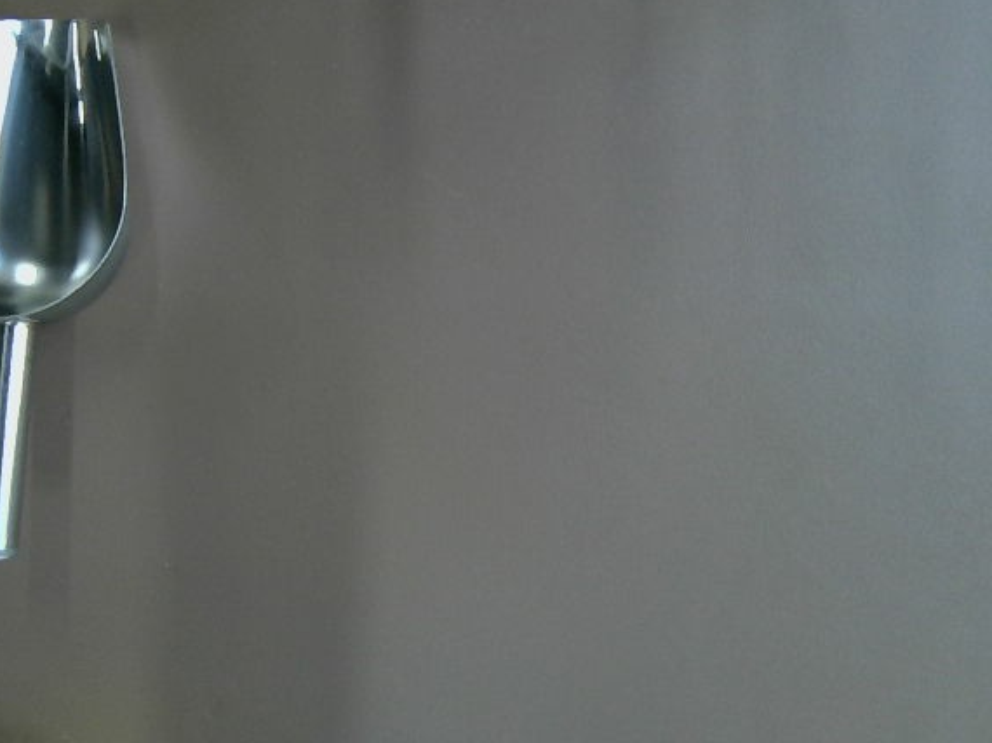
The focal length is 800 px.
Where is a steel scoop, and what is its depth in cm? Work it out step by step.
Position in the image: (11, 213)
Opposite edges: (11, 20), (11, 555)
Span in the image = 555 - 20 = 535 px
Physical span ≈ 23.2 cm
Depth = focal length * physical span / span in the image = 800 * 23.2 / 535 = 34.7 cm
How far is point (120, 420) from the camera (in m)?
0.366
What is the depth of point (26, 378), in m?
0.343
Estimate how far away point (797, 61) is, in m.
0.358
